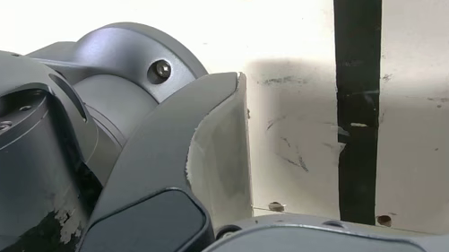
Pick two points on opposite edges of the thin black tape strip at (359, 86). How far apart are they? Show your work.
Actual size ≈ 1.9 cm
Opposite edges: (337, 86), (378, 87)
Size in the image = √((378 − 337)² + (87 − 86)²) = 41 px
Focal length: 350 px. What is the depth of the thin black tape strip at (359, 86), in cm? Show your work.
Depth = focal length × actual size ÷ size in the image = 350 × 1.9 ÷ 41 = 16.2 cm
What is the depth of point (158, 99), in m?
0.19
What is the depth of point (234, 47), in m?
0.18
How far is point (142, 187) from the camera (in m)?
0.08
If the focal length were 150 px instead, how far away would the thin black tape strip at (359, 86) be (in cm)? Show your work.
Depth = focal length × actual size ÷ size in the image = 150 × 1.9 ÷ 41 = 7.0 cm
